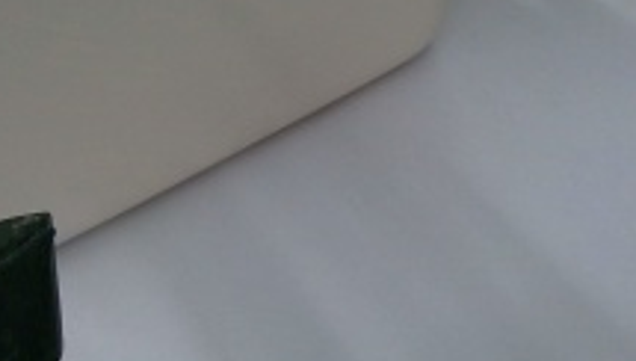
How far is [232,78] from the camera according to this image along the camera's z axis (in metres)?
0.235

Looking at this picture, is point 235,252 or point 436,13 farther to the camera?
point 436,13

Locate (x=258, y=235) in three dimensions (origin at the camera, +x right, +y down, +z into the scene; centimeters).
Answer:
(-2.4, 2.2, 25.9)

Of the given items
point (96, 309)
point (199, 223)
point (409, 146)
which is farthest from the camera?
point (409, 146)

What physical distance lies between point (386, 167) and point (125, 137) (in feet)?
0.363

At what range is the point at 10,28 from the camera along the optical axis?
17.0 centimetres

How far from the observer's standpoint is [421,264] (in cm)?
24.9

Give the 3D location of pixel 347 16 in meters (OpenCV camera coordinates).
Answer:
(0.011, -0.063, 0.248)

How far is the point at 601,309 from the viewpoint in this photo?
0.772 ft

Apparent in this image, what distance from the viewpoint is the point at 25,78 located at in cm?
18.4

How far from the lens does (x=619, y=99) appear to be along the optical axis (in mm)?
301

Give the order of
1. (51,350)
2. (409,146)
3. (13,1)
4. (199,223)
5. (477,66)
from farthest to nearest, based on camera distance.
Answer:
(477,66), (409,146), (199,223), (13,1), (51,350)

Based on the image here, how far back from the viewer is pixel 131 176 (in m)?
0.242

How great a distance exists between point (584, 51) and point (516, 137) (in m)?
0.071

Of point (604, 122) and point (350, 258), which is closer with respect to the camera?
point (350, 258)

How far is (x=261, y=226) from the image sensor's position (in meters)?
0.261

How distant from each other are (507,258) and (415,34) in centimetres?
10.7

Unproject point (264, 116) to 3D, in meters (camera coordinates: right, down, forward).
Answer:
(-0.022, -0.026, 0.263)

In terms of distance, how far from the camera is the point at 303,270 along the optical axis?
0.815 ft

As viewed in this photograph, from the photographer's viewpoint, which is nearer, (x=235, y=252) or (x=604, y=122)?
(x=235, y=252)

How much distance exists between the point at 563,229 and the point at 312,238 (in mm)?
100

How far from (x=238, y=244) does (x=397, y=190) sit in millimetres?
70

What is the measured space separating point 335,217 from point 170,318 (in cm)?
7.6
